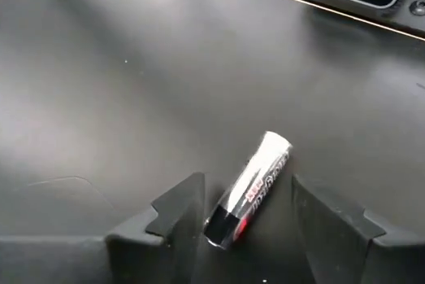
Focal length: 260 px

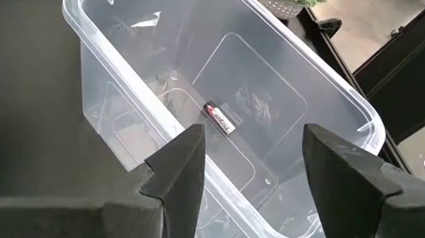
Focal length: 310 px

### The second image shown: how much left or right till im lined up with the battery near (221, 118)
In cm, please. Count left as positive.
1.4

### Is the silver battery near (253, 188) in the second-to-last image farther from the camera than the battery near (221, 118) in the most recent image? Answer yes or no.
no

